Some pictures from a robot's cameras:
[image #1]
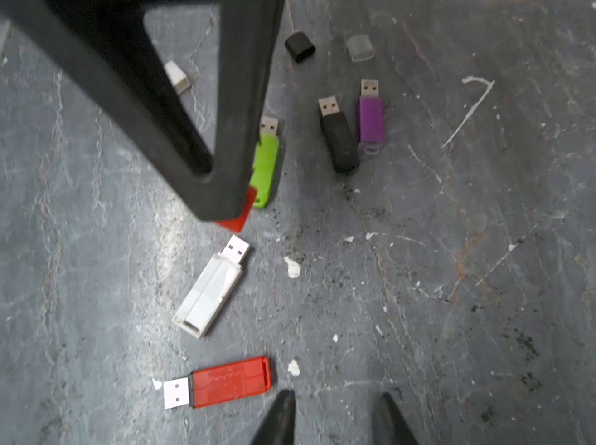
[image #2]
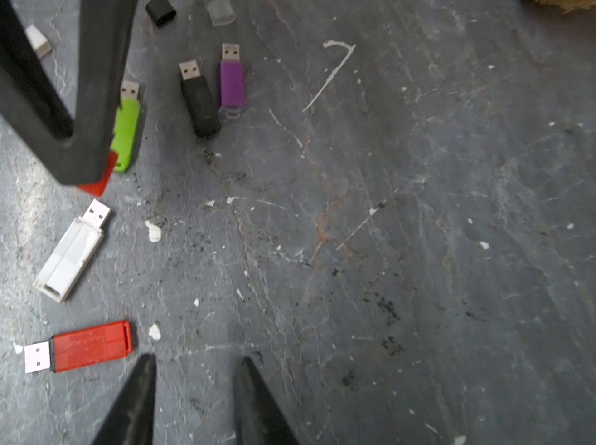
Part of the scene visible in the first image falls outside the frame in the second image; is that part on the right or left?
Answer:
Left.
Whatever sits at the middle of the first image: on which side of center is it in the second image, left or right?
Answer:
Left.
